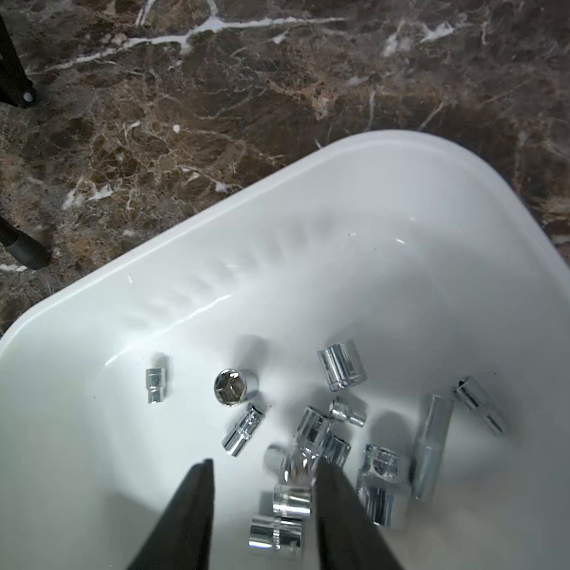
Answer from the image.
With respect to the fingertips, the blurred chrome socket shows up on the right side of the frame.
As seen in the photo, from the gripper the storage box at column 301, row 256 is off to the right.
